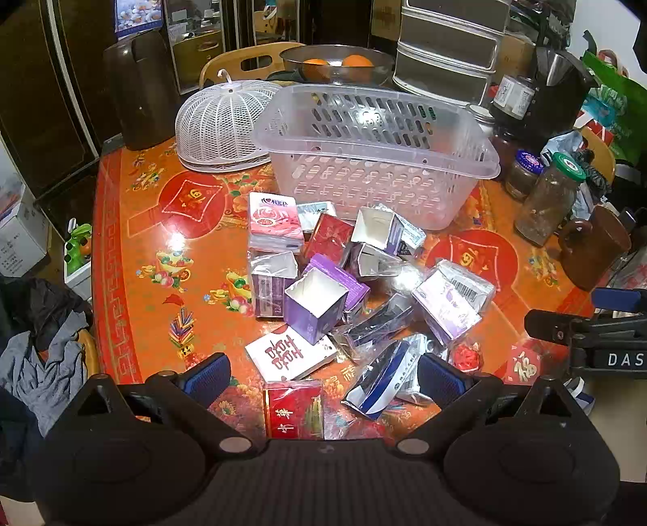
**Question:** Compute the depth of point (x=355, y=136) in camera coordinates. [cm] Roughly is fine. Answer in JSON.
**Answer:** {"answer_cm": 43}

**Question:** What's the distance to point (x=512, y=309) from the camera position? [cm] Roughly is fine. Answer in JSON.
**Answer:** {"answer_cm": 33}

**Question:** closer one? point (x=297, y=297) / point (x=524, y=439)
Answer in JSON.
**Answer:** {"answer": "point (x=524, y=439)"}

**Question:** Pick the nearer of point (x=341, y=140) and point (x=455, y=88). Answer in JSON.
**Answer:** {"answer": "point (x=341, y=140)"}

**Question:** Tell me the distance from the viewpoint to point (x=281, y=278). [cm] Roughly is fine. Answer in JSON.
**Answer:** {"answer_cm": 26}

